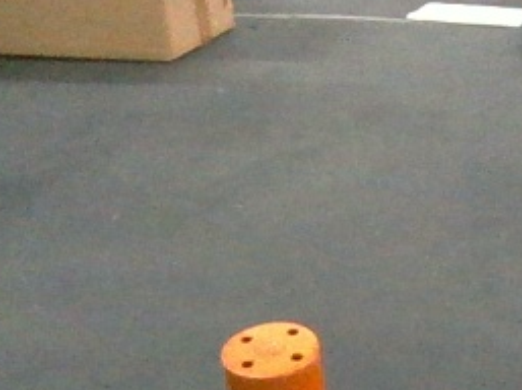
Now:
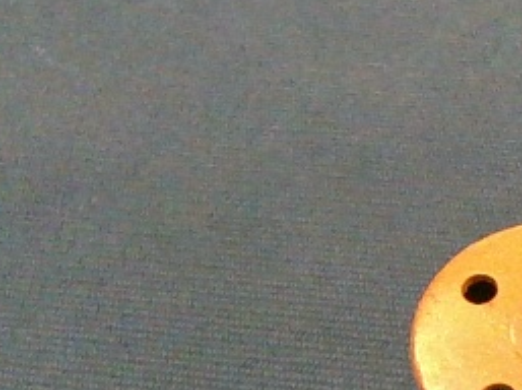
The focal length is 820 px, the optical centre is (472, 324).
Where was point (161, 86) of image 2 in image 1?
[96, 320]
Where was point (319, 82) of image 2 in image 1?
[186, 318]
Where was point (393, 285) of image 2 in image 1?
out of view
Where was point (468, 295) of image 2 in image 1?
[239, 342]
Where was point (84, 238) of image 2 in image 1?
[52, 384]
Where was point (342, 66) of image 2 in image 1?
[199, 311]
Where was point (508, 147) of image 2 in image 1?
hidden
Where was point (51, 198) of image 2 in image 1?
[33, 368]
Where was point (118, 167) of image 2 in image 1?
[71, 355]
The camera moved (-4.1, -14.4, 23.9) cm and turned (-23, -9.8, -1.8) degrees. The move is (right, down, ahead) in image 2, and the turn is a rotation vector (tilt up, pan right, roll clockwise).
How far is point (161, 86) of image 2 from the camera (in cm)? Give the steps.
Match in image 1: (96, 320)
Lens distortion: small
Without the rotation = (96, 320) rotated by (23, 9.8, 1.8) degrees = (237, -28)
Disparity in y = -28 − 86 = -114 px
Pixels from centre = -28 − 324 = -352 px
Depth = (focal length × move down − pixels from centre × move ahead) / disparity = (820 × (-14.4) − (-352) × 23.9) / (-114) = (-11808 − (-8412.8)) / (-114) = -3395.2 / (-114) = 29.8 cm
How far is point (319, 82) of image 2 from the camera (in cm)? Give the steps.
Match in image 1: (186, 318)
Lens distortion: small
Without the rotation = (186, 318) rotated by (23, 9.8, 1.8) degrees = (325, -31)
Disparity in y = -31 − 82 = -113 px
Pixels from centre = -31 − 324 = -355 px
Depth = (focal length × move down − pixels from centre × move ahead) / disparity = (820 × (-14.4) − (-355) × 23.9) / (-113) = (-11808 − (-8484.5)) / (-113) = -3323.5 / (-113) = 29.4 cm
